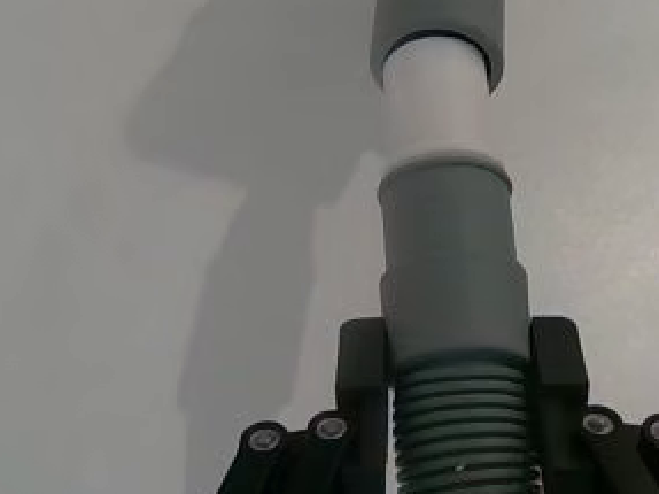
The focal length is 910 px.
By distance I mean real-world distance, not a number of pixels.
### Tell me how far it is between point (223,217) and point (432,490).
Roughly 0.148 m in a straight line.

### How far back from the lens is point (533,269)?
It's roughly 0.279 m from the lens.

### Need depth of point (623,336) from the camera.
The depth is 0.269 m.

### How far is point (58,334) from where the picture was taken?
Estimated at 0.264 m.

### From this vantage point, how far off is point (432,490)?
Somewhere near 0.150 m.

